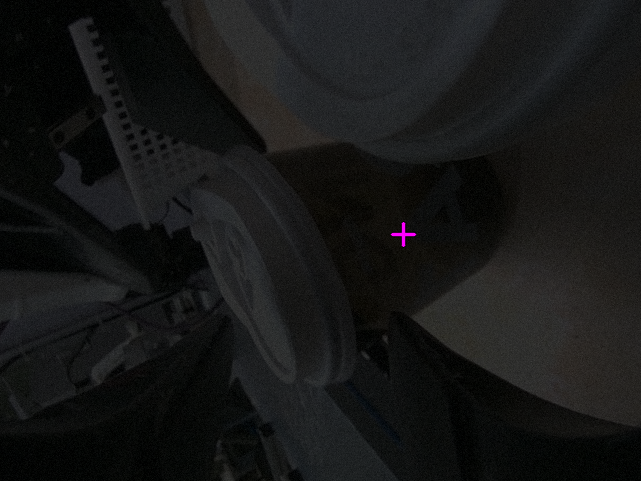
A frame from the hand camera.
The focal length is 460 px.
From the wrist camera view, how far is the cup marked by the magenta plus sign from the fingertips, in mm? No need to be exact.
roughly 41 mm

